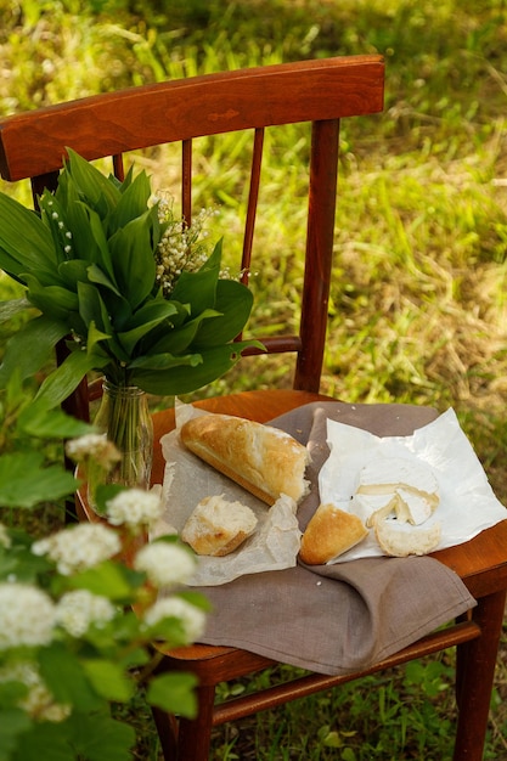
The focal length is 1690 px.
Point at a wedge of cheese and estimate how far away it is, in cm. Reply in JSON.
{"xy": [398, 490], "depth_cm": 196.1}
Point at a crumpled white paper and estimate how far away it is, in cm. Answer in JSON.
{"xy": [210, 483], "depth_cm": 203.4}
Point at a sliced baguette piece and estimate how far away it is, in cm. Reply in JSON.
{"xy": [249, 455], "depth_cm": 198.8}
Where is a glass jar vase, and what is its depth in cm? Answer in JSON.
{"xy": [125, 437], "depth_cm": 192.8}
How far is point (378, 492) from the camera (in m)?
1.974
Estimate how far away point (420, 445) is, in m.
2.094
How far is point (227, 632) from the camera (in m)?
1.845
